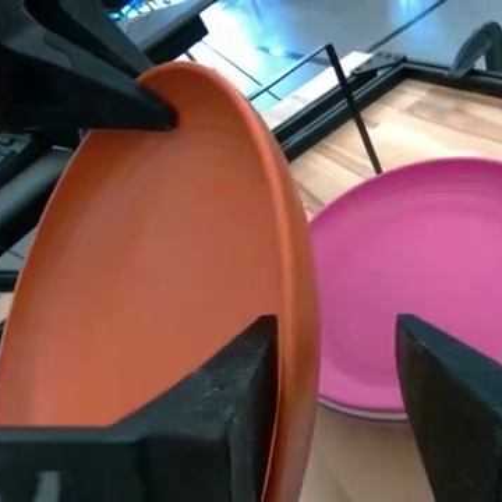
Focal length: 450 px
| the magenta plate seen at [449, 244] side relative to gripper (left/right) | right |
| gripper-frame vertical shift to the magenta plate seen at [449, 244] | 4.5cm down |
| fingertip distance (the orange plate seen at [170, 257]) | 9.7cm |
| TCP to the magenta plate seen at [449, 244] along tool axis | 19.1cm |
